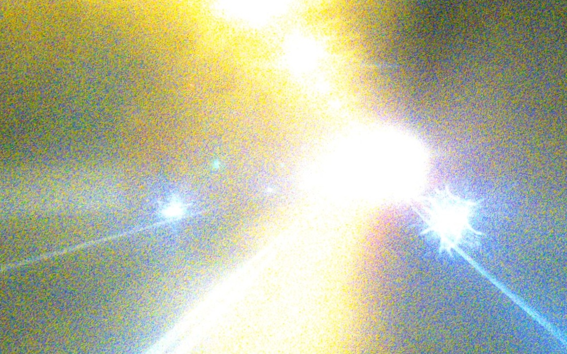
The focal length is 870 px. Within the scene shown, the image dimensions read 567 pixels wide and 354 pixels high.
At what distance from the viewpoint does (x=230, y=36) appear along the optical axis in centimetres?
2511

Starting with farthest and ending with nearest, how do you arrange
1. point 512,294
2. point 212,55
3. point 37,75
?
point 212,55, point 37,75, point 512,294

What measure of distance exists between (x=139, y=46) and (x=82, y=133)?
2.87 metres

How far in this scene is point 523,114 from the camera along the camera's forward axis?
62.9 ft

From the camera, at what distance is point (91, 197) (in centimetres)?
2394

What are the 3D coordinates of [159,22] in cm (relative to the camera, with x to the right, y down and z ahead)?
(-301, -361, 2147)

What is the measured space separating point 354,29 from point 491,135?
4924 mm

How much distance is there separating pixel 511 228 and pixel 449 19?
217 inches

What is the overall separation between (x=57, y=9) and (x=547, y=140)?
11585 mm

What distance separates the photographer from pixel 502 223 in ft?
68.9

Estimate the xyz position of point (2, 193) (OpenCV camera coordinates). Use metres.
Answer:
(-6.66, 0.36, 21.41)

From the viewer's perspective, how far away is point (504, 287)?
11021 millimetres

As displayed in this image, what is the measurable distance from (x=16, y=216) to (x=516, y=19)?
41.3 feet

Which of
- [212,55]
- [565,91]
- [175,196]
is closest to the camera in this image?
[565,91]

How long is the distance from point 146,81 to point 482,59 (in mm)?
10254

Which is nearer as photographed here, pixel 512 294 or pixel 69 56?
pixel 512 294

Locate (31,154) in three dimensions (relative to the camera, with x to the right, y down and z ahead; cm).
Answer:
(-699, -60, 2492)

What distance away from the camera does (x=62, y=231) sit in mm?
20205

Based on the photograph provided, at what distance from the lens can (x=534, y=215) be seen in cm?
1724

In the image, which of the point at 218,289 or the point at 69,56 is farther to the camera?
the point at 69,56

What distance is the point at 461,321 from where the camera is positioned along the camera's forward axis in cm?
865

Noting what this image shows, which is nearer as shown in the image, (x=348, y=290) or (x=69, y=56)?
(x=348, y=290)

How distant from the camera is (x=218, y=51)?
2721 centimetres
